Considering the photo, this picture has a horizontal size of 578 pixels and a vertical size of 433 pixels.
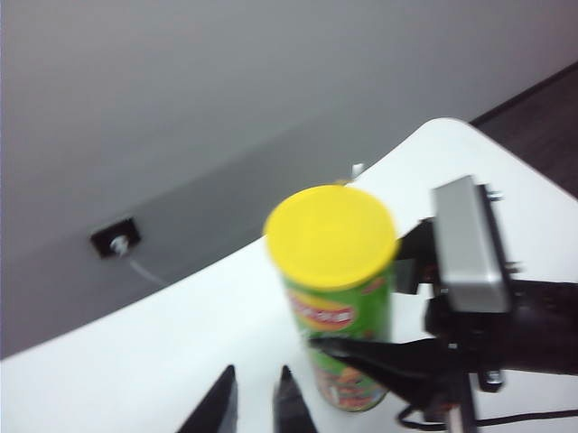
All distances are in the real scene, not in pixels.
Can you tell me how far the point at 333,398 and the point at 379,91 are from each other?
0.89 m

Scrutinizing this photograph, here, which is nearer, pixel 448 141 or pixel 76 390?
pixel 76 390

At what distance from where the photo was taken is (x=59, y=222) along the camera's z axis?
2.428ft

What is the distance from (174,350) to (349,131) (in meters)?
0.83

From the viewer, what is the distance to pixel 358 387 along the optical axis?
0.30m

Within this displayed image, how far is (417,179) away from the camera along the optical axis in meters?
0.57

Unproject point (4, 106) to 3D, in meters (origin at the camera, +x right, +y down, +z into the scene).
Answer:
(-0.397, -0.151, 0.557)

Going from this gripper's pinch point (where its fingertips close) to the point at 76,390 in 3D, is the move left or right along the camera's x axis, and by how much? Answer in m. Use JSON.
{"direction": "left", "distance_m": 0.195}

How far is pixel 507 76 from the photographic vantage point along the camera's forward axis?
4.954 feet

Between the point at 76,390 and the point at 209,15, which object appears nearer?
the point at 76,390

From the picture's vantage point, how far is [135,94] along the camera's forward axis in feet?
2.19

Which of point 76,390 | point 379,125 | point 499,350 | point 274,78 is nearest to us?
point 499,350

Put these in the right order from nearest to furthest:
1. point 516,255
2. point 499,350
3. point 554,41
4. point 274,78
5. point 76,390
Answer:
point 499,350, point 76,390, point 516,255, point 274,78, point 554,41

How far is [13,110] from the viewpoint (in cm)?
56.8

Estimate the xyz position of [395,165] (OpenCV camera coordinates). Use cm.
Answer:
(13.9, -7.4, 58.1)

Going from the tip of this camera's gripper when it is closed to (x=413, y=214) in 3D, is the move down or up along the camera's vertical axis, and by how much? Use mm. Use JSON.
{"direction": "up", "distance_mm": 42}

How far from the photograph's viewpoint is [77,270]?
0.84m

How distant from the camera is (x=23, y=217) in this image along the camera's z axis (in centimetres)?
69.0

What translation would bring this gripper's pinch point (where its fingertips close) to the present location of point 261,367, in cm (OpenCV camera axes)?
(-2.5, 10.9, 30.8)

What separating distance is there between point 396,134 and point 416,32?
1.107 feet

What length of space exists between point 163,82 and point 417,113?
0.85 metres

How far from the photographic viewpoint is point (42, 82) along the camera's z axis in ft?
1.87

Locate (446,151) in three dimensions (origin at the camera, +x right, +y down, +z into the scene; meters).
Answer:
(0.220, -0.098, 0.603)

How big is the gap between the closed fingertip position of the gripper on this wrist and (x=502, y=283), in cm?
13.9

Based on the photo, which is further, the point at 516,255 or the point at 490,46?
the point at 490,46

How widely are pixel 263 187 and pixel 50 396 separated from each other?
71.5 cm

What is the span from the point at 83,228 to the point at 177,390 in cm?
51.0
